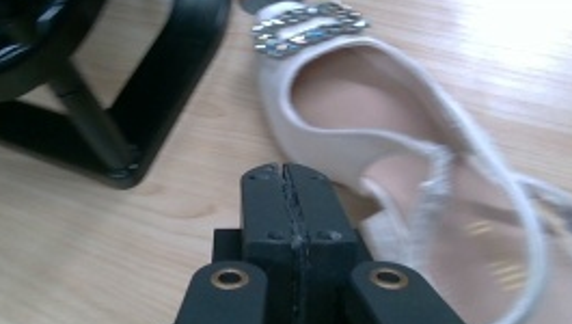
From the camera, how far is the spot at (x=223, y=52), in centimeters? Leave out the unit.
30
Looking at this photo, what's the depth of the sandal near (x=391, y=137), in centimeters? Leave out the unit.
21
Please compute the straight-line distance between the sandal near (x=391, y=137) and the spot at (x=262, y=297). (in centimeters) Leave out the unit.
15
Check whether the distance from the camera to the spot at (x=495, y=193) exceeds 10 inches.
no
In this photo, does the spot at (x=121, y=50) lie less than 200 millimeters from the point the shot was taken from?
no
